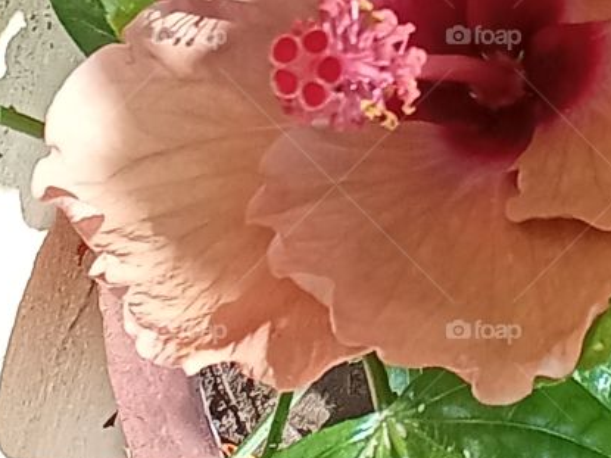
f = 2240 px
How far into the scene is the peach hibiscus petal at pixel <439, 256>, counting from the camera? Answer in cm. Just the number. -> 34.9
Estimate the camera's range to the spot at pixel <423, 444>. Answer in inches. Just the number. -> 15.3
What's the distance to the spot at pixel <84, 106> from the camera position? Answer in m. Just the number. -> 0.351
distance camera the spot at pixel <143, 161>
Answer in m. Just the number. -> 0.352
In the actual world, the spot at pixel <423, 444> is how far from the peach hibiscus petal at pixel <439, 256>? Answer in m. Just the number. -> 0.056
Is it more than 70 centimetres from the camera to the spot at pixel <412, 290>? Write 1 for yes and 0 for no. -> 0
